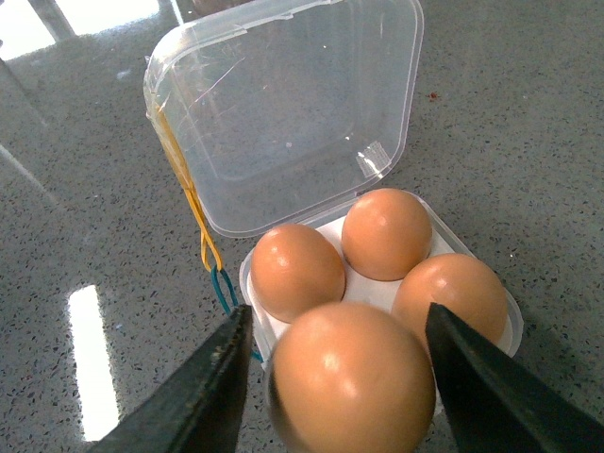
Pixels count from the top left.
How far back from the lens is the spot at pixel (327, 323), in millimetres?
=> In camera coordinates, the spot at pixel (327, 323) has a depth of 85 mm.
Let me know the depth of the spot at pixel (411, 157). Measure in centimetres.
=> The distance from the camera to the spot at pixel (411, 157) is 27.3 cm.
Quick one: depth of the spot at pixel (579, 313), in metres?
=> The range from the camera to the spot at pixel (579, 313) is 0.184 m.
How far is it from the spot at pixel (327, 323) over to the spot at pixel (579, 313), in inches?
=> The segment joining the spot at pixel (327, 323) and the spot at pixel (579, 313) has a length of 6.5 in.
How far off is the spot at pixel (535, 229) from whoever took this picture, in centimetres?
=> The z-distance from the camera to the spot at pixel (535, 229) is 21.8 cm.
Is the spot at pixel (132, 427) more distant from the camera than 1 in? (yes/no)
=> yes
